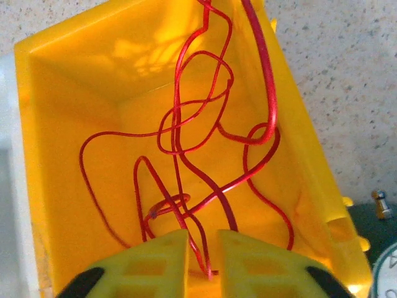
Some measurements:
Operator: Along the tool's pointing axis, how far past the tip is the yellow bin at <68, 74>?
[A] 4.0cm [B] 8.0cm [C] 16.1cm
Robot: B
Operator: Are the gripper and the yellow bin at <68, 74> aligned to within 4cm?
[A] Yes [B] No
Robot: B
